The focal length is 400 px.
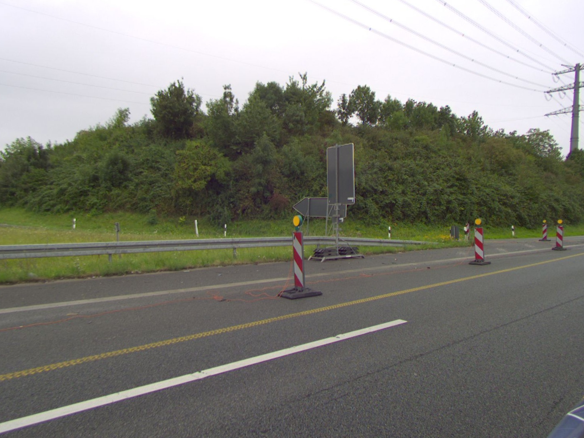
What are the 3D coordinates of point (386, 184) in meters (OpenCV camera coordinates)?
(8.46, -2.99, 36.98)

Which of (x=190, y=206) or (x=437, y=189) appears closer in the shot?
(x=190, y=206)

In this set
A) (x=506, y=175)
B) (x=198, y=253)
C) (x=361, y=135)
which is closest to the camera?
(x=198, y=253)

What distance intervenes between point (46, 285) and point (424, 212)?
3382cm

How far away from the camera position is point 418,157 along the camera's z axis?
1769 inches

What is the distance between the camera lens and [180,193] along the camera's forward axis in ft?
107

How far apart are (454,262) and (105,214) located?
29.4m

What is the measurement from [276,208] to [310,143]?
7.89m

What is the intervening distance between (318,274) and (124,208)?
28309 millimetres

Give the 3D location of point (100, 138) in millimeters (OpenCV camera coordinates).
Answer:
(-22725, -9237, 45614)

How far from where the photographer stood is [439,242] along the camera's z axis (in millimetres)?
21597

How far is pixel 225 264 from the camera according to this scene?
465 inches

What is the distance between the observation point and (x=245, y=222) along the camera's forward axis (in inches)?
1300

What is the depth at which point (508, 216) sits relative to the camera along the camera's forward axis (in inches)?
1681

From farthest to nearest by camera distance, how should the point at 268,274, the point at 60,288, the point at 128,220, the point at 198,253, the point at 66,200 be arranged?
the point at 66,200, the point at 128,220, the point at 198,253, the point at 268,274, the point at 60,288

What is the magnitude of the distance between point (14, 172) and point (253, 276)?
41721mm

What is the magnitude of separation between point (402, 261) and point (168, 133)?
3793cm

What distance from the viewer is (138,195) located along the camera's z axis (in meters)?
34.1

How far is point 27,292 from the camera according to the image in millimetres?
7190

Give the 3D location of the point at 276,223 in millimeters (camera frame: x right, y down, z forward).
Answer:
(-1311, 312, 32938)

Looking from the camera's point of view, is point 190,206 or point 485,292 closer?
point 485,292

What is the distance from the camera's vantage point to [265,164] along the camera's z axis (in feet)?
111

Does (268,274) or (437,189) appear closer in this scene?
(268,274)
